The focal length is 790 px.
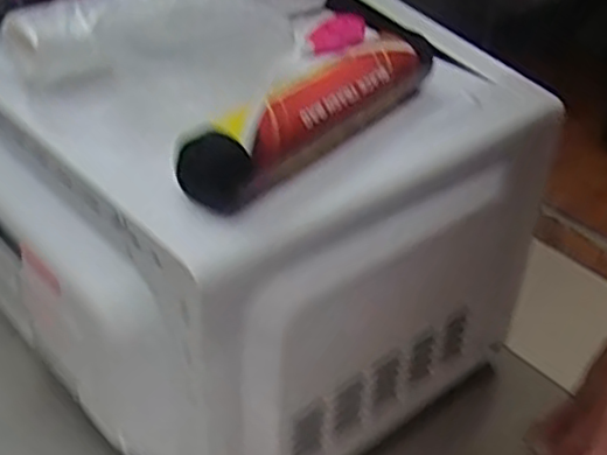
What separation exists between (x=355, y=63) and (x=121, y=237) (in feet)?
0.537

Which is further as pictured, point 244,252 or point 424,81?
point 424,81

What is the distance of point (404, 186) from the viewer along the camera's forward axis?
0.451 m

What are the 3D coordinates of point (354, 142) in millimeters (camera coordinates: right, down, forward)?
(29, -49, 452)

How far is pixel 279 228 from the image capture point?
400mm

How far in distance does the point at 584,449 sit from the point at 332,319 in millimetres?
240

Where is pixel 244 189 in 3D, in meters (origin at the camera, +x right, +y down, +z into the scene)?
(-0.029, -0.019, 0.390)

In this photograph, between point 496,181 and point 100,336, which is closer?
point 100,336

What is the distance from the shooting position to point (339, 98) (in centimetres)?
42.7

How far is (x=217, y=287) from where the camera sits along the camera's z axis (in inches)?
14.71

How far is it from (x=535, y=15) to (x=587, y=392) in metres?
1.934

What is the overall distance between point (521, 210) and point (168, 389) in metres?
0.266

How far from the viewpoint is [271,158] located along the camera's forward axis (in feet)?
1.286

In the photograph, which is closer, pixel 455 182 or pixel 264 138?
pixel 264 138

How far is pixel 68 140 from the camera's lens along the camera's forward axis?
471 mm

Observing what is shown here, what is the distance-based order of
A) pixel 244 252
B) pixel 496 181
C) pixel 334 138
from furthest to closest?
1. pixel 496 181
2. pixel 334 138
3. pixel 244 252

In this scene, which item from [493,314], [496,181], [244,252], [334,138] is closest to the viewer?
[244,252]

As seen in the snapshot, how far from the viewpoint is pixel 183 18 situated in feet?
1.711

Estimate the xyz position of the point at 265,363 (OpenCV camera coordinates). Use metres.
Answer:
(-0.020, 0.071, 0.412)

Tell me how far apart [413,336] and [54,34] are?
0.951 feet

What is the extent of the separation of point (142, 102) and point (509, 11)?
1.927 meters

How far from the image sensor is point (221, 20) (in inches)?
21.27

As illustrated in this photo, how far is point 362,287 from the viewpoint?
1.443 feet
